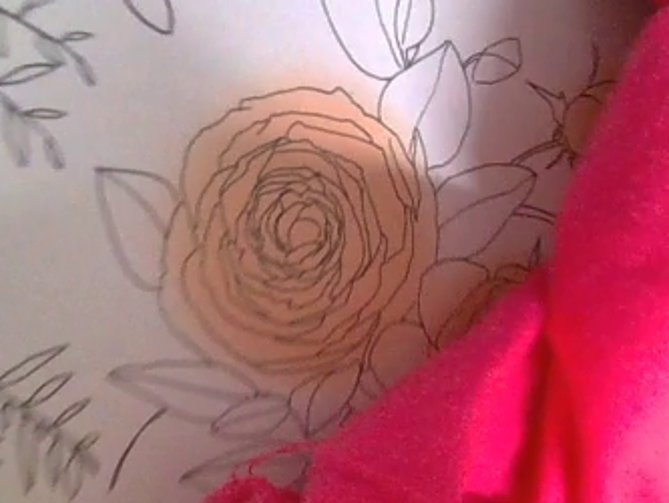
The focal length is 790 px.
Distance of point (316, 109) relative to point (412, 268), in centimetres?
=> 2.7 centimetres
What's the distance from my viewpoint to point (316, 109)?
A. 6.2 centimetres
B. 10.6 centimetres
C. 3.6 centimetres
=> B.
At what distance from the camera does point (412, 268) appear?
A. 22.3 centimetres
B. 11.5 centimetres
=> B.
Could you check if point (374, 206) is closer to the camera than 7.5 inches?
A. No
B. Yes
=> B.
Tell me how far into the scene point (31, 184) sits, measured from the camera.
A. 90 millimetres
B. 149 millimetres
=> A.
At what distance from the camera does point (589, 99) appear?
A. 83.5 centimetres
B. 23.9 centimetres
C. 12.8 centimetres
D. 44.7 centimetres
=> C.
